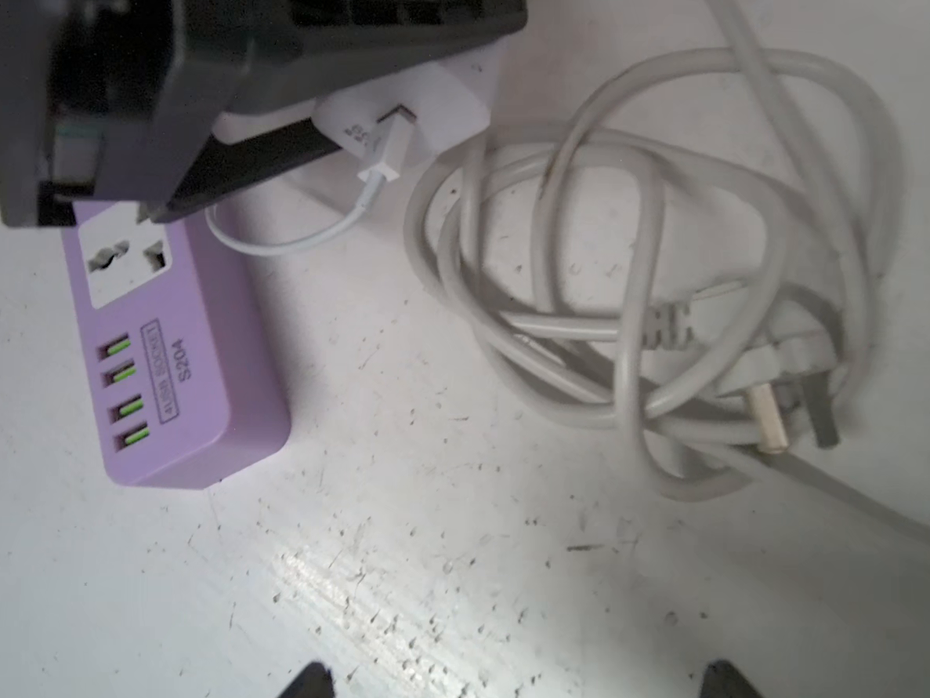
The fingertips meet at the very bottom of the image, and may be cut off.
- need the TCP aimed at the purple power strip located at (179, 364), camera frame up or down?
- Up
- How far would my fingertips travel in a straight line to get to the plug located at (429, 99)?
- 12.9 cm
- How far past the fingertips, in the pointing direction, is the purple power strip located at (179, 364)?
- 9.9 cm
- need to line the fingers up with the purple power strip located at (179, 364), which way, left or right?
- Left
